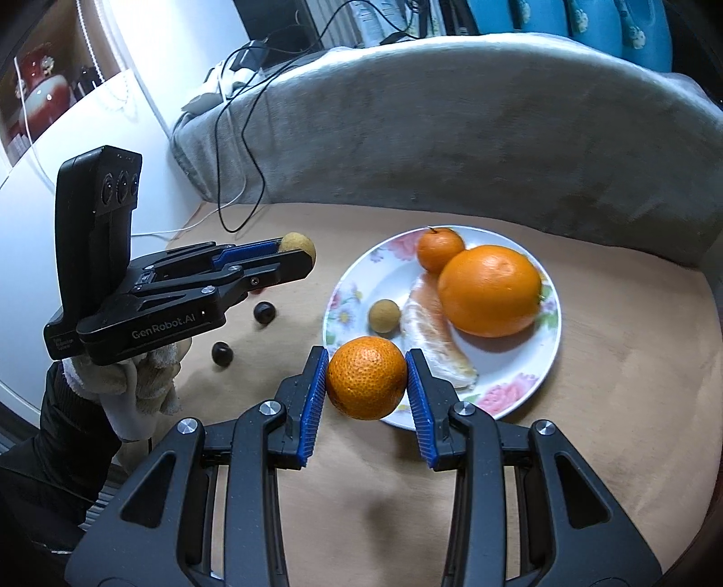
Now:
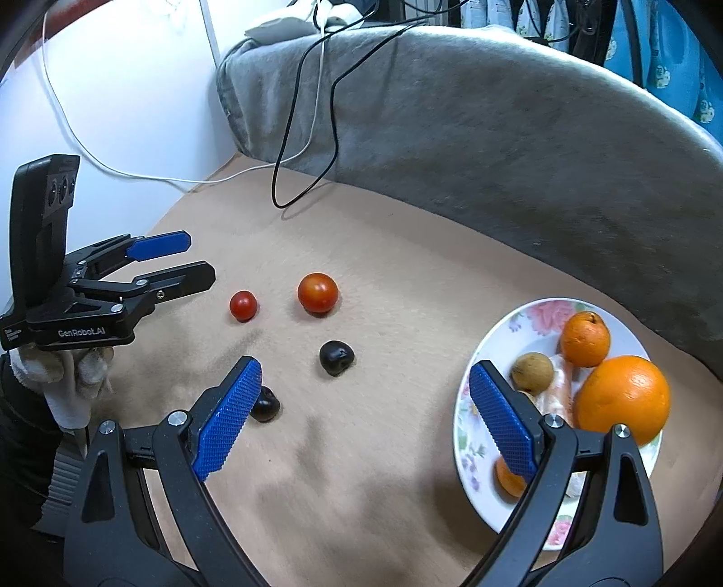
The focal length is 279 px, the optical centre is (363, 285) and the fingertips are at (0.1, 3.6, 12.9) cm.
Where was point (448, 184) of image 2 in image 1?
[334, 178]
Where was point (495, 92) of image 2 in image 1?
[327, 104]
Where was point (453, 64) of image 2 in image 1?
[298, 97]
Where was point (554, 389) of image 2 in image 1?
[411, 293]
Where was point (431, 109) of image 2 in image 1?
[300, 132]
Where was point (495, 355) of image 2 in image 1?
[360, 281]
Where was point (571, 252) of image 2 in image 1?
[445, 194]
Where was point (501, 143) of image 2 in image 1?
[348, 136]
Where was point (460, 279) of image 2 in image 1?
[352, 243]
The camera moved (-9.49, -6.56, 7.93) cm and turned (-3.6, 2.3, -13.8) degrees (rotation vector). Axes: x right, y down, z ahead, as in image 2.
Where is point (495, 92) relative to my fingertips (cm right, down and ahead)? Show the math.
Same point in image 1: (327, 104)
Lens distortion: too large to triangulate
Depth by eye: about 15.1 cm
Right of the camera: about 9.7 cm
Down from the camera: about -14.1 cm
Offset = (right, down, depth) - fingertips = (9.7, -14.1, 15.1) - (0.1, 3.6, 12.9) = (9.6, -17.7, 2.2) cm
Would closing now pinch that exact spot? no
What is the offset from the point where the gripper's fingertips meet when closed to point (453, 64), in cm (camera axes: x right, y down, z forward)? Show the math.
Same point in image 1: (298, 97)
Lens distortion: too large to triangulate
Depth by eye: about 15.2 cm
Right of the camera: about 6.8 cm
Down from the camera: about -16.6 cm
Offset = (right, down, depth) - fingertips = (6.8, -16.6, 15.2) - (0.1, 3.6, 12.9) = (6.7, -20.2, 2.3) cm
Would closing now pinch that exact spot? no
